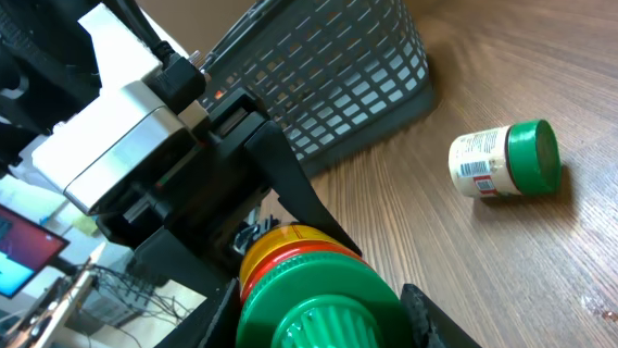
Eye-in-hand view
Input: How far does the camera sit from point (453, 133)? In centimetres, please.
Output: From the viewpoint of this photo, point (453, 133) is 47.1 cm away.
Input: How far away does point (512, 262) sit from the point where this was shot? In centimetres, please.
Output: The distance between the lens and point (512, 262) is 30.3 cm.
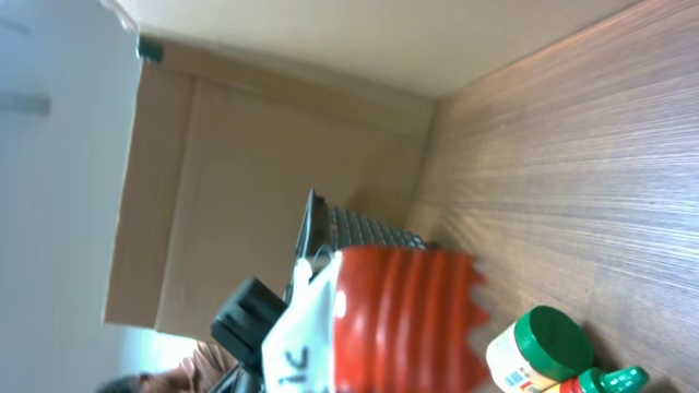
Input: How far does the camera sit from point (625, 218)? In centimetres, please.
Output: From the viewpoint of this photo, point (625, 218) is 33.4 cm away.
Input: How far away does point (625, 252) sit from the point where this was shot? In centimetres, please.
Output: The distance between the lens and point (625, 252) is 32.6 cm.
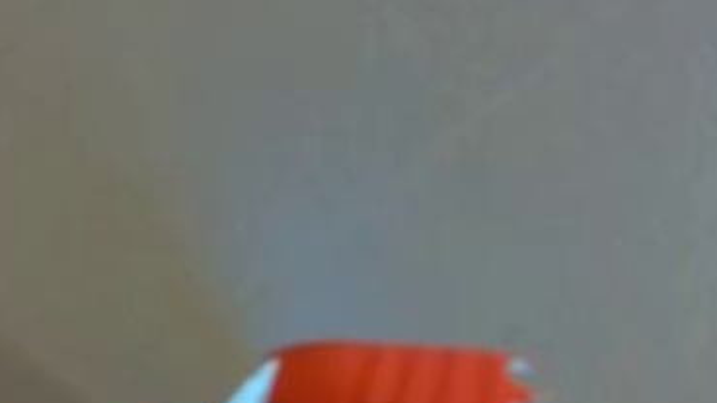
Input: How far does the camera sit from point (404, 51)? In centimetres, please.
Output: From the viewpoint of this photo, point (404, 51) is 22.9 cm away.
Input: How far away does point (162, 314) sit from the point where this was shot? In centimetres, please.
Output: The distance between the lens and point (162, 314) is 24.6 cm.
